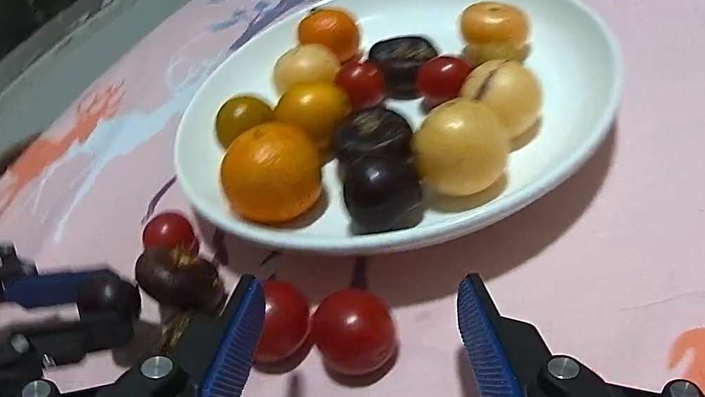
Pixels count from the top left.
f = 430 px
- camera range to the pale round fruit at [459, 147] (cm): 16.3
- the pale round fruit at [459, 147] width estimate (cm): 3.8
